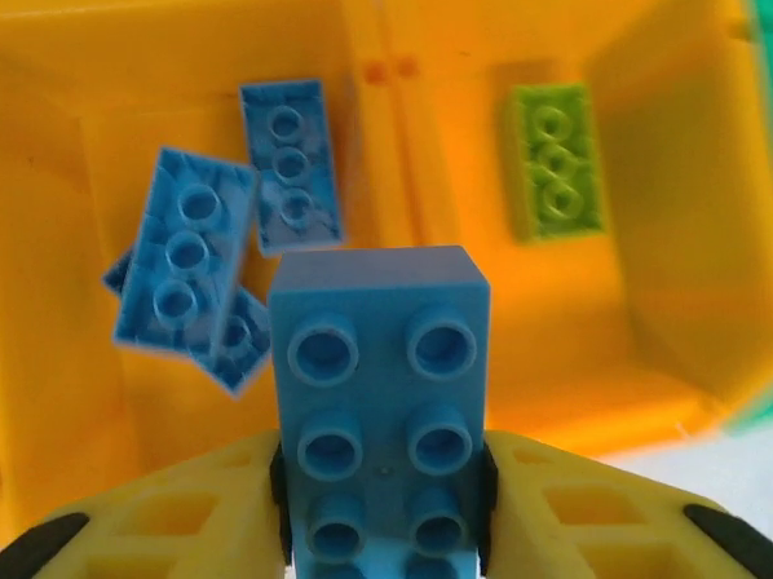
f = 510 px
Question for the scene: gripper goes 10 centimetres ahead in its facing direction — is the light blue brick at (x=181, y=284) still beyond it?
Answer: no
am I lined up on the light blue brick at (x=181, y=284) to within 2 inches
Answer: no
